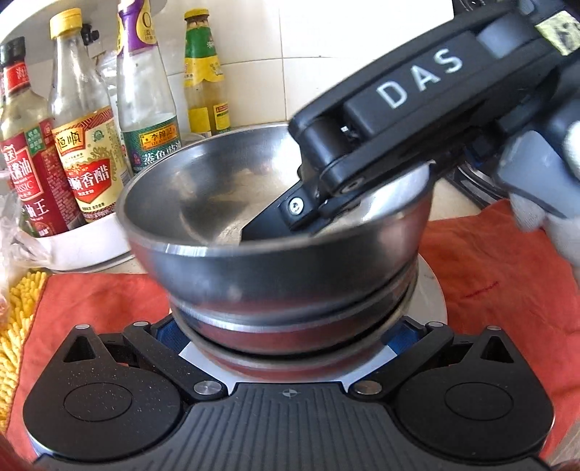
Query: Tell me the distance between the camera and the spot at pixel (104, 169). Measure in millimetres. Return JSON.
Result: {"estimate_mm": 190}
Query: Which is the closer of the two, the orange cloth near (489, 290) or the spot near (433, 290)? Return JSON.
Result: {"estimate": "spot near (433, 290)"}
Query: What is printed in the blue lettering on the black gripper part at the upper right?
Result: The lettering is white, not blue; it reads "DAS".
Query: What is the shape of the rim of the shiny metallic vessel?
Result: The rim of the vessel is round.
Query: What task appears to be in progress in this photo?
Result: A metallic bowl-like vessel appears to be being handled above a white dish.
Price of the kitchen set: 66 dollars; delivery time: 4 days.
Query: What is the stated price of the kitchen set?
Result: 66 dollars
